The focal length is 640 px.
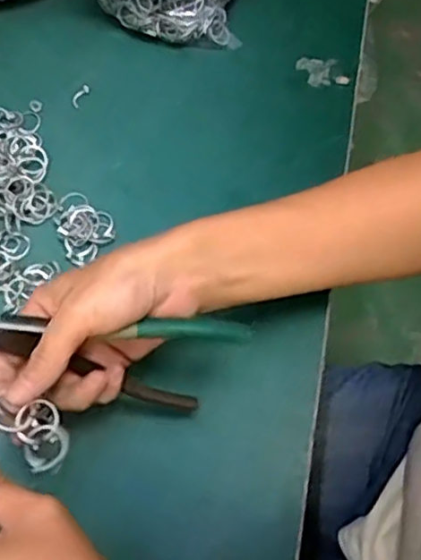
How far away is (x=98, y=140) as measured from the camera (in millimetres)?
507

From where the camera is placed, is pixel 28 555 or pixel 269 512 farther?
pixel 269 512

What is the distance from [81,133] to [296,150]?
0.18 meters

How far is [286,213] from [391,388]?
0.25 metres

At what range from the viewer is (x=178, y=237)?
354 millimetres

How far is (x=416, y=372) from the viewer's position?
0.57 m

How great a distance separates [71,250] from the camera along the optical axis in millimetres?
464

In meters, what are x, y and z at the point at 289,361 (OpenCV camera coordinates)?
(0.052, 0.052, 0.431)

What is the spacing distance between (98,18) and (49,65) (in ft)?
0.21

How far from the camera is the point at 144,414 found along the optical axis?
42.1cm

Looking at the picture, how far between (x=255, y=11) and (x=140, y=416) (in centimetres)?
36.3

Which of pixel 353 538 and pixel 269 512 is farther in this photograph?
pixel 353 538

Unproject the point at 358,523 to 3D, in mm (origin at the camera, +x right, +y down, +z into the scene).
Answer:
(106, 172, 486)

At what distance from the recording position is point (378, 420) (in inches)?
21.09

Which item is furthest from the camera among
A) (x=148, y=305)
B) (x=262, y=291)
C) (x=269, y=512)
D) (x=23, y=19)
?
(x=23, y=19)

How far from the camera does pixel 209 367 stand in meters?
0.43

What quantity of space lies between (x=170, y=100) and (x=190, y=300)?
0.783 ft

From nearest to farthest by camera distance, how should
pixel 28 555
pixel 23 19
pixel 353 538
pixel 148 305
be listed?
pixel 28 555 → pixel 148 305 → pixel 353 538 → pixel 23 19

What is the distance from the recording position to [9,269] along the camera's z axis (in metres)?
0.46

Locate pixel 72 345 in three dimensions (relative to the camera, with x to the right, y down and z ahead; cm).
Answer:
(-6.9, 3.2, 32.8)

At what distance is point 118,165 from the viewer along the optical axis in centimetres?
49.9

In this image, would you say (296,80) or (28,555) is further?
(296,80)

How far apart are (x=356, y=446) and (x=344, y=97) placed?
0.930 feet
